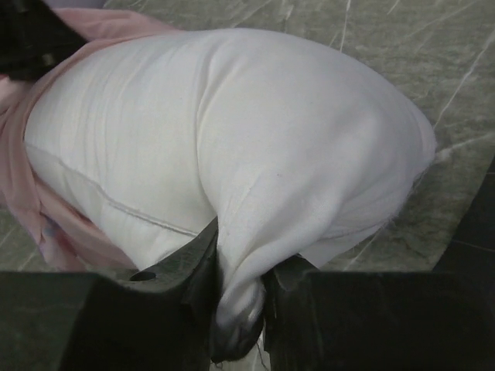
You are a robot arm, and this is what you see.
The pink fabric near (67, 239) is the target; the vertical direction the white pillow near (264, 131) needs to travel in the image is down.
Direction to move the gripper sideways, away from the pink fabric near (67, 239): right.
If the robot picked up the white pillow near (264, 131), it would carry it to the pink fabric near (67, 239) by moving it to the left in the frame.
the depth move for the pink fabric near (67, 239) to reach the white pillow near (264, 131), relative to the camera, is closer
